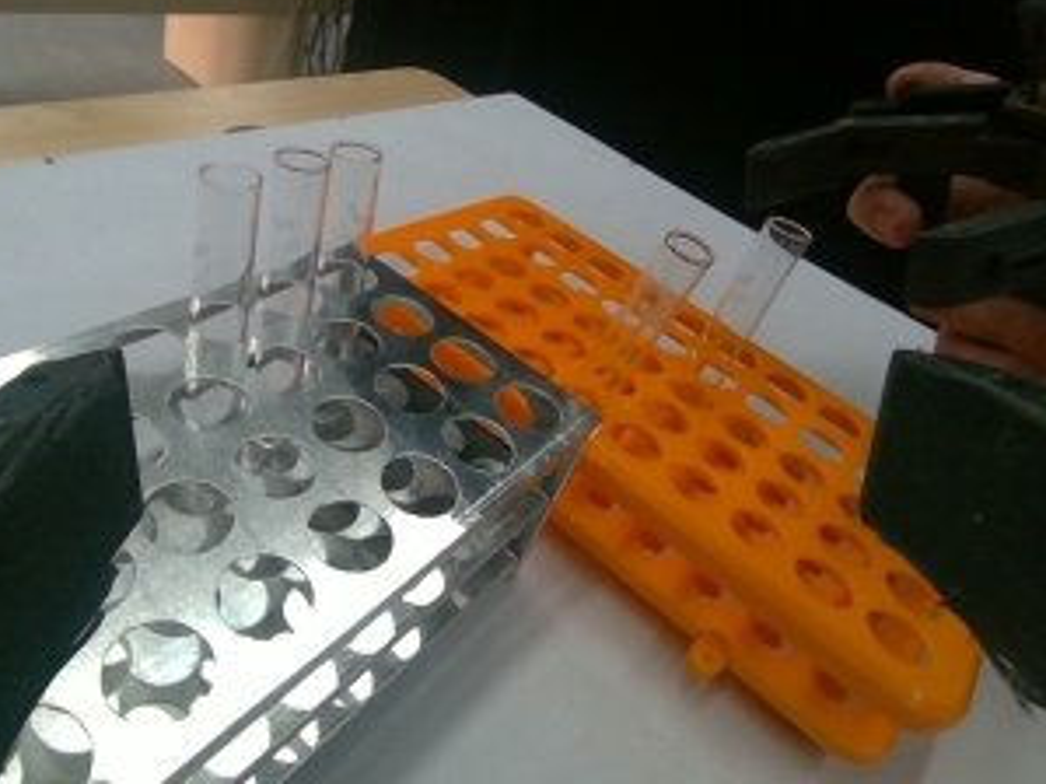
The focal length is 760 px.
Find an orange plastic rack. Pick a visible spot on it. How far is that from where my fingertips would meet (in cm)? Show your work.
Where the fingertips would meet: at (487, 407), depth ~ 11.2 cm
Orange plastic rack: at (711, 495), depth ~ 24.0 cm
Forward = object depth - fingertip depth = 24.0 - 11.2 = 12.8 cm
Right of the fingertips ~ 8.4 cm
Down from the fingertips ~ 3.6 cm
Distance = sqrt(forward**2 + right**2 + down**2) = sqrt(12.8**2 + 8.4**2 + 3.6**2) = 15.7 cm
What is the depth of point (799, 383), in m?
0.302
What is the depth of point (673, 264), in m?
0.212
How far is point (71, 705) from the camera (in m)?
0.119
